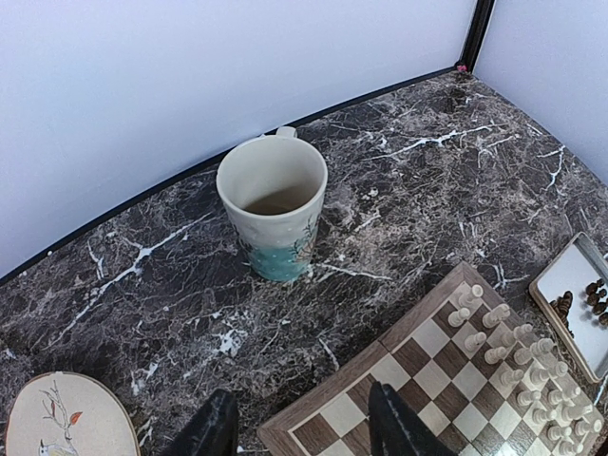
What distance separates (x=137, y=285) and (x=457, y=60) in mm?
825

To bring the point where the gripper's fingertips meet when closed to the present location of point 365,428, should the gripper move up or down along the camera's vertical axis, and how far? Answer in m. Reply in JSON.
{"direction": "down", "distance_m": 0.123}

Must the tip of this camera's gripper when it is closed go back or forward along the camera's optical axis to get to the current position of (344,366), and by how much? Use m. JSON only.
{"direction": "forward", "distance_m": 0.190}

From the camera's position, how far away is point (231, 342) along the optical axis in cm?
32.4

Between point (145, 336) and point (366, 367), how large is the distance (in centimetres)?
23.8

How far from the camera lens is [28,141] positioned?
0.294 metres

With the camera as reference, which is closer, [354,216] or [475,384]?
[475,384]

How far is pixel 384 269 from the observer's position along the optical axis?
366 mm

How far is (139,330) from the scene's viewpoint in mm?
329

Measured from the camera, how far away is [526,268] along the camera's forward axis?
356mm

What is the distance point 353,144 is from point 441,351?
32.1cm

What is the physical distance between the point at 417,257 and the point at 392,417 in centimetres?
32.6

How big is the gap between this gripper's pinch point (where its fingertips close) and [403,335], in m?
0.234

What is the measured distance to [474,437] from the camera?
233 mm

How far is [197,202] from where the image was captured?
425 mm

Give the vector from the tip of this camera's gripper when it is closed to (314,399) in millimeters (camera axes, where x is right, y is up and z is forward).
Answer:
(15, -98, 173)

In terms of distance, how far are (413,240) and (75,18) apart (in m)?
0.469

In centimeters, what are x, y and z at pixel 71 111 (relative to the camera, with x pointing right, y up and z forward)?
(-26.9, 14.1, 31.0)

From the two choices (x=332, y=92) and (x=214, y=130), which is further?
(x=332, y=92)

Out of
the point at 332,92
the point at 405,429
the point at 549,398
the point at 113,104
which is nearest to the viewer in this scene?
the point at 405,429

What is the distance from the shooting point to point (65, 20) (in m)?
0.231

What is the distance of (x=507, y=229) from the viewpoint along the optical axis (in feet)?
1.279

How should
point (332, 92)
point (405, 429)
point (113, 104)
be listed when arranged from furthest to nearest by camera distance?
point (332, 92) > point (113, 104) > point (405, 429)

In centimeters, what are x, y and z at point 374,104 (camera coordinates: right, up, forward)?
(14.0, 22.2, 54.0)

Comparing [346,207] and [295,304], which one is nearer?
[295,304]

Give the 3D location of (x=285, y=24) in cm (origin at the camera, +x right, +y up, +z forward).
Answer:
(-1.4, 28.4, 39.1)

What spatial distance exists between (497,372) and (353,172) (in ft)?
1.035
